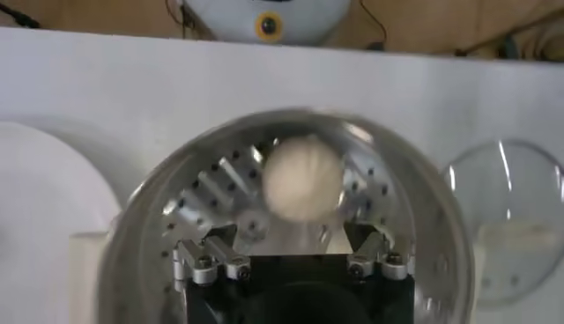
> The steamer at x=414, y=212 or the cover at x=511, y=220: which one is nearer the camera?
the steamer
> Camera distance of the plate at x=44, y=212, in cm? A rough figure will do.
about 39 cm
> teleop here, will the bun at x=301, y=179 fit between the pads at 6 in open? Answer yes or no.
yes
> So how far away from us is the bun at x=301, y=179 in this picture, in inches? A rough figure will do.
about 9 in
